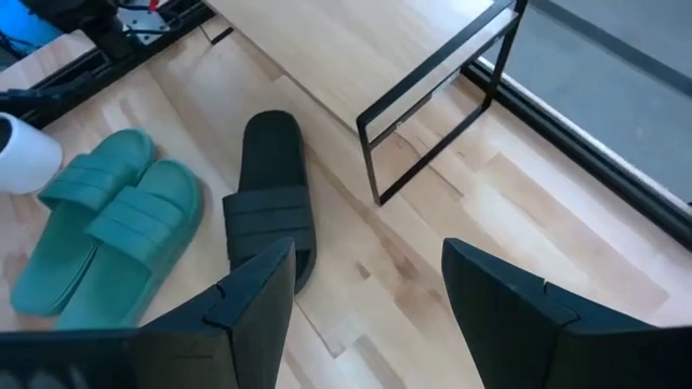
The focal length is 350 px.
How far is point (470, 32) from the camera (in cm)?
30.7
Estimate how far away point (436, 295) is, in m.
0.39
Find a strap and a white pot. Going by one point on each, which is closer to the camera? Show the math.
Strap: at (135, 226), depth ≈ 40.9 cm
White pot: at (29, 150), depth ≈ 49.5 cm
Compare the depths: 40.9 < 49.5
Closer to the camera: strap
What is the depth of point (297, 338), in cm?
39.0
